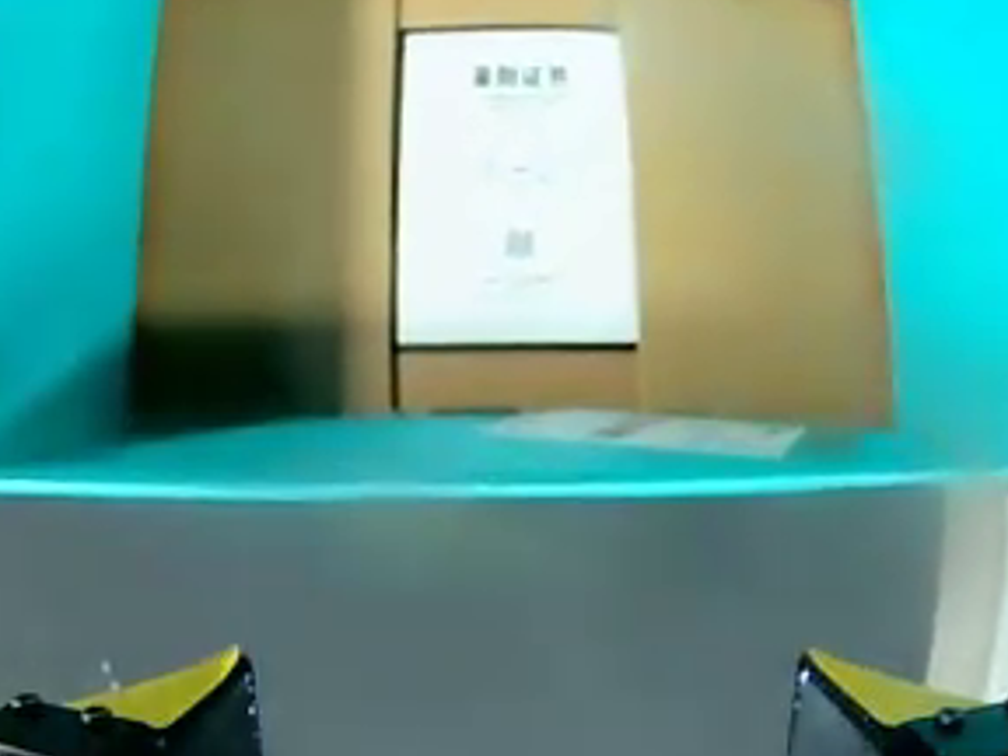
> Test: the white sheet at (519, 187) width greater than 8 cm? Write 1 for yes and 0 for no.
1
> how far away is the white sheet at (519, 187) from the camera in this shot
34.8 cm.
